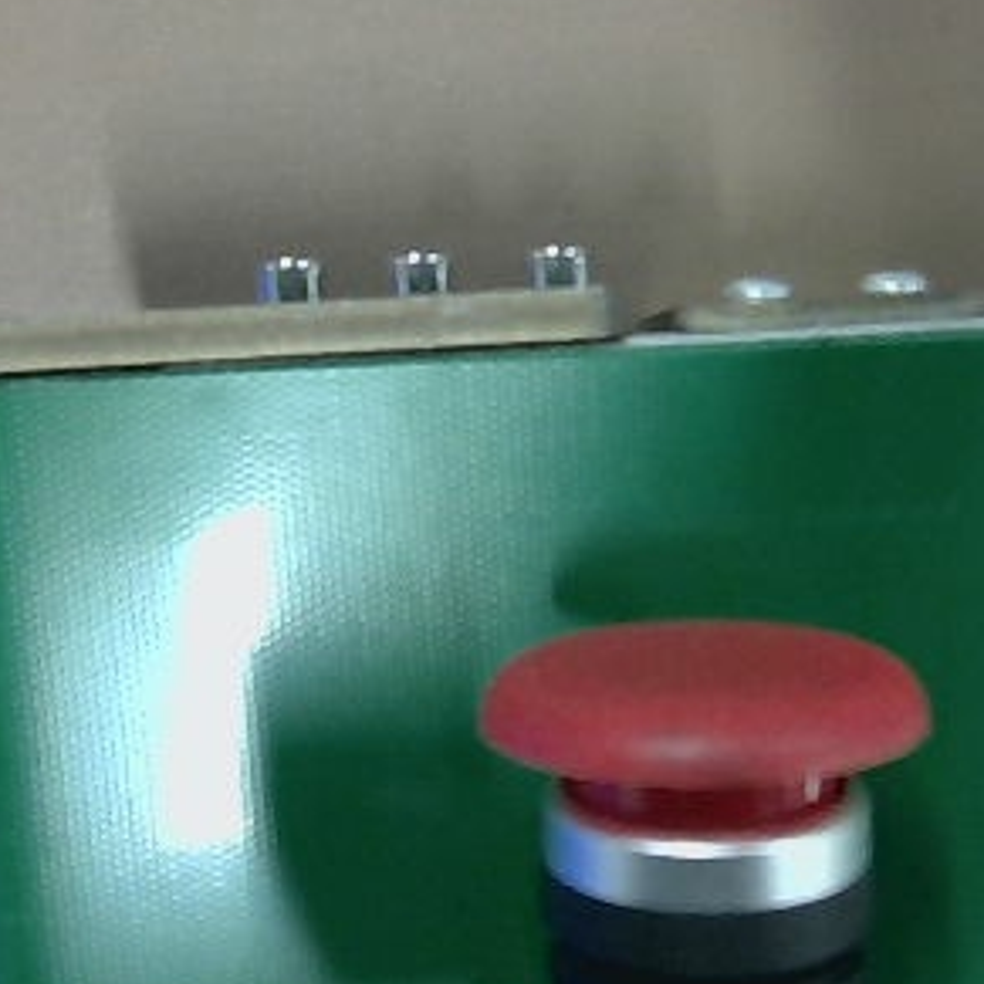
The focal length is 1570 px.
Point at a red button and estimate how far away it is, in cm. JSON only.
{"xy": [657, 701], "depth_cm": 14.4}
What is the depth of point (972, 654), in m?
0.170
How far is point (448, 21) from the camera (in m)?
0.225
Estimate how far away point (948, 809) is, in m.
0.173
